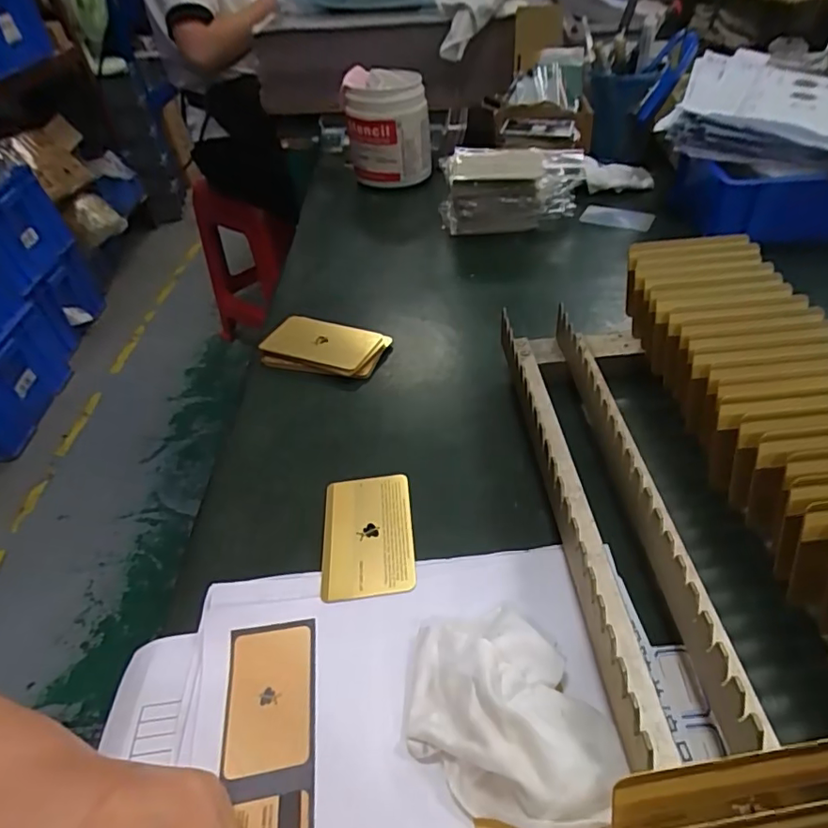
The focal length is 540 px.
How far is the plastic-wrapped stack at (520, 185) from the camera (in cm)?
58.1
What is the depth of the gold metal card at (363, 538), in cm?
30.9
